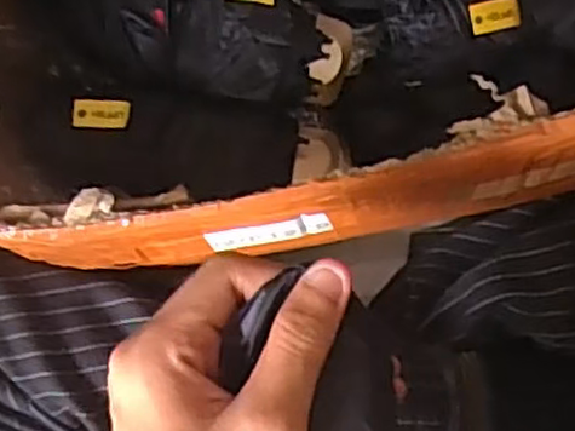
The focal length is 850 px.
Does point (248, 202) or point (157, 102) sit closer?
point (248, 202)

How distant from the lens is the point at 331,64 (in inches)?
19.42

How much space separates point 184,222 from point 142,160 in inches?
4.57

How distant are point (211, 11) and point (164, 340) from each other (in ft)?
0.872

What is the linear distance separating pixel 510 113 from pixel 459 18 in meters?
0.128

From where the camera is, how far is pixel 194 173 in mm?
477

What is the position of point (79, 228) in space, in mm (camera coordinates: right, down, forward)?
(-89, 5, 363)

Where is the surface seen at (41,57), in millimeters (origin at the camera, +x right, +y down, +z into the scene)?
(-142, -91, 491)

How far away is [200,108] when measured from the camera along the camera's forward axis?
1.568 ft

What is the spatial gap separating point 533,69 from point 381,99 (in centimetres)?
8.8

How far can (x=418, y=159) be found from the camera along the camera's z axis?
356 mm

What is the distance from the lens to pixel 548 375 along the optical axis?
0.424 m

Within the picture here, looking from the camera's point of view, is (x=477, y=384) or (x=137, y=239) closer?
(x=137, y=239)

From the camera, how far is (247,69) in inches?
18.86

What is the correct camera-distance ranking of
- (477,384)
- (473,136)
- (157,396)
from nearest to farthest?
(157,396) < (473,136) < (477,384)

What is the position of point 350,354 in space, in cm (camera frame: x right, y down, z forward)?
(2.0, 4.4, 26.8)

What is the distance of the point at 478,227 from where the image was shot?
495 millimetres

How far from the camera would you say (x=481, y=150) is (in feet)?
1.173

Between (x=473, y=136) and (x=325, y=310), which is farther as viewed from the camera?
(x=473, y=136)

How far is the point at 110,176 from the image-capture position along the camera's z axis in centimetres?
46.5

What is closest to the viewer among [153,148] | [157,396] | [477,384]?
[157,396]

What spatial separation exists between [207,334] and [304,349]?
0.031 metres

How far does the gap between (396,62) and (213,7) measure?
0.357 ft
